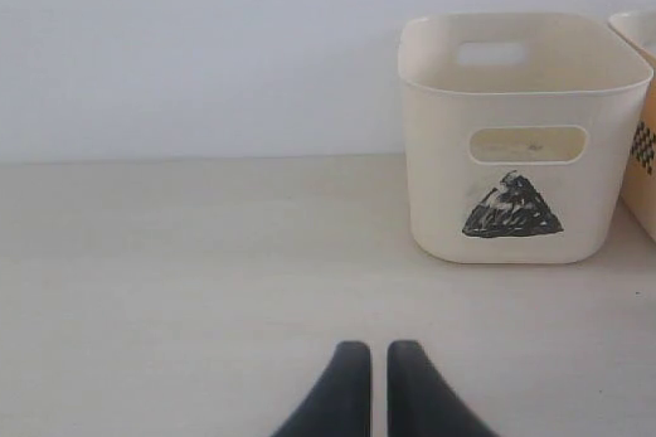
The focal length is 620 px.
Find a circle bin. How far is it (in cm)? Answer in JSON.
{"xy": [523, 102], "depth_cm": 40.1}
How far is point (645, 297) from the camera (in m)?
0.451
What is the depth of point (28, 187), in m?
0.644
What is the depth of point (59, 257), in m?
0.521
